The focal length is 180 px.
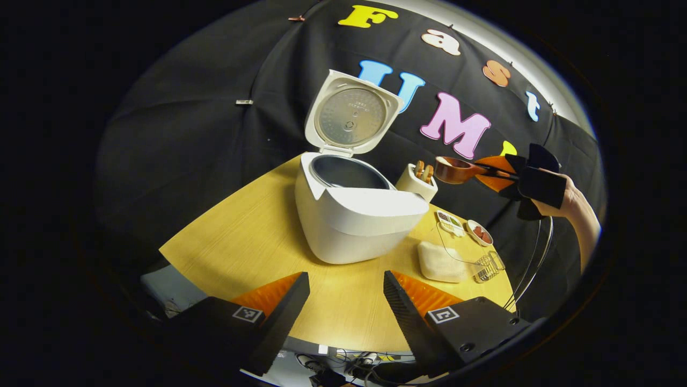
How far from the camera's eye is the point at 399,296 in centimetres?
9.9

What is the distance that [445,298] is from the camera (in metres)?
0.083

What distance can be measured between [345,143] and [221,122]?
62.1cm

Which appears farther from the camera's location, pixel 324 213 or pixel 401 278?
pixel 324 213

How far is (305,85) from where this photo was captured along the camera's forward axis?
2.142 ft

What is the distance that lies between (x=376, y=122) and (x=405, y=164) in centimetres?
42.1

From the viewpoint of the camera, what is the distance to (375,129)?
1.553 ft

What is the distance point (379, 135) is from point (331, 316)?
54.2cm

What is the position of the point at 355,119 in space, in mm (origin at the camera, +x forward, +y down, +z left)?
(427, -245, -27)

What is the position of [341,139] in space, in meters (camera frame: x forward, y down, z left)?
(0.465, -0.189, 0.014)

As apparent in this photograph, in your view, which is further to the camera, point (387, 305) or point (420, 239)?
point (420, 239)

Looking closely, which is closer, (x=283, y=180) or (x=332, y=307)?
(x=332, y=307)

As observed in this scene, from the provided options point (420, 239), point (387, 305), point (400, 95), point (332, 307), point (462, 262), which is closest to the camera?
point (332, 307)

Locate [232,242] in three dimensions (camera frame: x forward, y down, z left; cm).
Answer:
(29.4, 10.8, 24.0)

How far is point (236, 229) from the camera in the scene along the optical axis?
12.84 inches

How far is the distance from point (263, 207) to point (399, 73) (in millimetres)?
866

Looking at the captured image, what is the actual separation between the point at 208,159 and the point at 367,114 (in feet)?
2.417

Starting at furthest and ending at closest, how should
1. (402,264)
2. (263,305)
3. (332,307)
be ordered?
(402,264), (332,307), (263,305)

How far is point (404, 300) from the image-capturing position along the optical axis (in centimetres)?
9.2

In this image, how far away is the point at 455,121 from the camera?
64.4 cm

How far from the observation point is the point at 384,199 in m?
0.278

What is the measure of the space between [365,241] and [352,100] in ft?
1.241

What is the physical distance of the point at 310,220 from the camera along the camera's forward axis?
316mm
